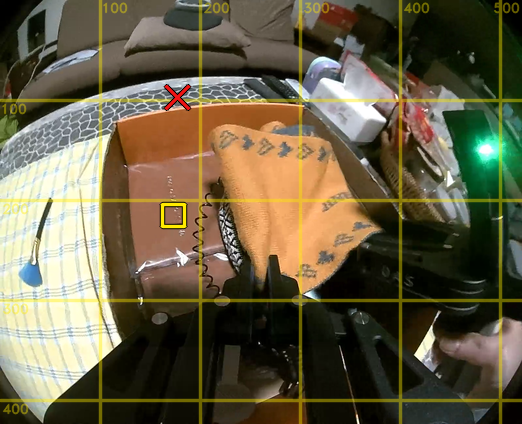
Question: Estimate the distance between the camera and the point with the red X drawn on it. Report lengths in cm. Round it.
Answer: 35

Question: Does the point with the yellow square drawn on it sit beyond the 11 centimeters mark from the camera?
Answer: yes

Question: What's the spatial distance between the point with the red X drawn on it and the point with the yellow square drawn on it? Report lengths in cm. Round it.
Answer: 32

